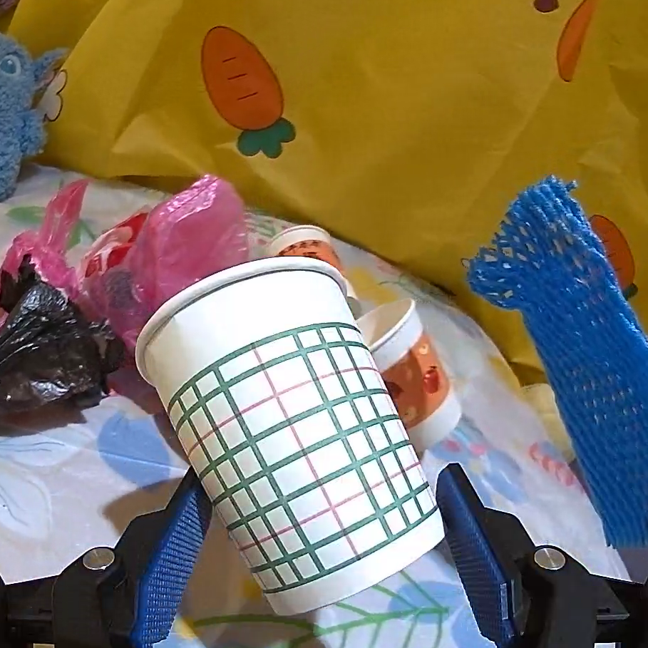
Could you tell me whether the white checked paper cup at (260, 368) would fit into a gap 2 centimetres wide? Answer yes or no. No.
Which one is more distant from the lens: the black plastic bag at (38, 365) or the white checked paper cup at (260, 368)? The black plastic bag.
